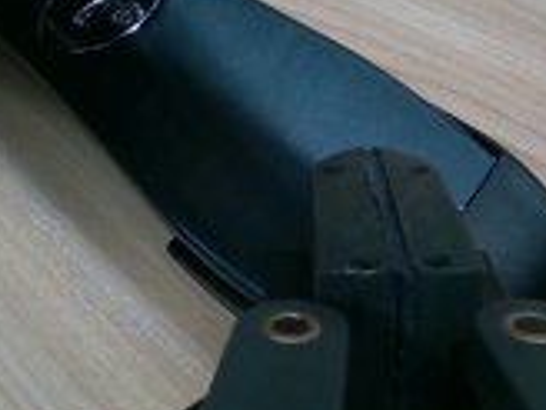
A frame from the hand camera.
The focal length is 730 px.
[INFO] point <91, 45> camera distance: 0.145 m
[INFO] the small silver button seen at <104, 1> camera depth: 0.146 m
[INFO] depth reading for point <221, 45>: 0.140 m
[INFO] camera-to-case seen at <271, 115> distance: 0.130 m
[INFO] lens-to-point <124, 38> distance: 0.144 m
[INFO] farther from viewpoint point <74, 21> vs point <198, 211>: point <74, 21>
